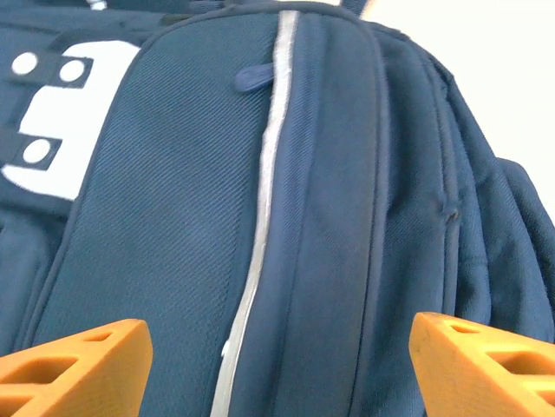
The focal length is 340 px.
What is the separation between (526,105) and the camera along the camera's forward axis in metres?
0.25

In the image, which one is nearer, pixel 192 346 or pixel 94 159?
pixel 192 346

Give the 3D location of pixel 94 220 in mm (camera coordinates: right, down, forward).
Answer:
(-95, 7, 178)

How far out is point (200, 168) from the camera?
0.17 meters

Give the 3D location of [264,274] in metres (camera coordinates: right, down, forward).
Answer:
(-0.004, 0.027, 0.138)

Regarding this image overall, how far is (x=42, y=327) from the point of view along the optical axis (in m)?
0.16

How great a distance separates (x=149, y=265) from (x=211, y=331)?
0.04 m

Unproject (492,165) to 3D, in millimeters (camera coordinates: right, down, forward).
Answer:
(95, -18, 145)

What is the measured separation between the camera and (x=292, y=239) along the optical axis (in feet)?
0.47

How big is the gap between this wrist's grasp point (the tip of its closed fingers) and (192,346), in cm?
6.8

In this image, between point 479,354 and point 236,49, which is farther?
point 236,49

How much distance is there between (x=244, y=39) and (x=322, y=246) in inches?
4.87

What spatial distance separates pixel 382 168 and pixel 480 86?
0.601 feet

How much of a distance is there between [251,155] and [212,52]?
71mm

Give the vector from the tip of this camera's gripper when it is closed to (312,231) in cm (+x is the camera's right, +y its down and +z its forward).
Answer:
(1.6, -2.4, 5.0)

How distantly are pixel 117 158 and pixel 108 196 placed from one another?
0.02 m

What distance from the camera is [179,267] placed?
6.18 inches

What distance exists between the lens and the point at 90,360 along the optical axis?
0.07m

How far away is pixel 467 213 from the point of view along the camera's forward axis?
0.14 m

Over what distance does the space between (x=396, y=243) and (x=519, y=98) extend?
0.20m

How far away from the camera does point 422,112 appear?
0.490 ft

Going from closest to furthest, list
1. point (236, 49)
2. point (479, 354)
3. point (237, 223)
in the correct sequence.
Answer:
point (479, 354) < point (237, 223) < point (236, 49)

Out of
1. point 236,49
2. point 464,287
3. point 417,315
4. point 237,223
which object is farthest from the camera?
point 236,49

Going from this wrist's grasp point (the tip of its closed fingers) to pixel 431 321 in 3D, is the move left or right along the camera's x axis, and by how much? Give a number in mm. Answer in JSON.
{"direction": "right", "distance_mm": 38}

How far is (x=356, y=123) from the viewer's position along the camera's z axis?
14.9 cm

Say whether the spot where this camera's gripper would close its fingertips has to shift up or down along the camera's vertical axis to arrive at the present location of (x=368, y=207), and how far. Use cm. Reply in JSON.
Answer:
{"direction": "up", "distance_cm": 3.4}

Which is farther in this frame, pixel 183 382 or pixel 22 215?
pixel 22 215
